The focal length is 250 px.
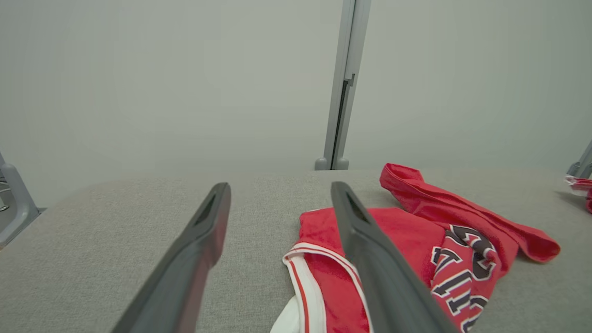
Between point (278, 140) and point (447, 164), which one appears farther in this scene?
point (447, 164)

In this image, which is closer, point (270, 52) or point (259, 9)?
point (259, 9)

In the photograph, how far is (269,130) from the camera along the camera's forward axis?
2.520 ft

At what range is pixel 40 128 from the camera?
2.170 ft

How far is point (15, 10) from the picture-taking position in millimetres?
528

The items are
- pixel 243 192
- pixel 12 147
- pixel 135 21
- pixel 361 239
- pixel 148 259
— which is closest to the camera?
pixel 361 239

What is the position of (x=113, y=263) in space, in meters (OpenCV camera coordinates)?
(-0.203, 0.108, 0.269)

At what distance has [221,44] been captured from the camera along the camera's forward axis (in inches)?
25.19

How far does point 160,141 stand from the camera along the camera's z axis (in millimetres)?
734

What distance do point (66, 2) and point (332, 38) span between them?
0.638 metres

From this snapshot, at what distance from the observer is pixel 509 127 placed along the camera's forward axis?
0.868 meters

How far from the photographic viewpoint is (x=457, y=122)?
83.4cm

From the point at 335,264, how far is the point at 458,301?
10.8 centimetres

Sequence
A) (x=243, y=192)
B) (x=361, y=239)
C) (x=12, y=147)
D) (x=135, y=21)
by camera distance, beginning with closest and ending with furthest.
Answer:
(x=361, y=239) → (x=243, y=192) → (x=135, y=21) → (x=12, y=147)

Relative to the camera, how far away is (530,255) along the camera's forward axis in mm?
296

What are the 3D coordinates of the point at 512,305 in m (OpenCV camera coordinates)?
(0.217, 0.140, 0.249)

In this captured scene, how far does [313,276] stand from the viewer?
25.2cm

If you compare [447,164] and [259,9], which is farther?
[447,164]

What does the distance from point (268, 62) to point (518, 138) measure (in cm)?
90.0

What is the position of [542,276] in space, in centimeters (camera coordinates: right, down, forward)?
(27.9, 12.6, 28.1)

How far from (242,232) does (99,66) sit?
623 mm

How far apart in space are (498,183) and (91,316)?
0.648m

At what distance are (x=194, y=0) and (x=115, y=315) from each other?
25.57 inches
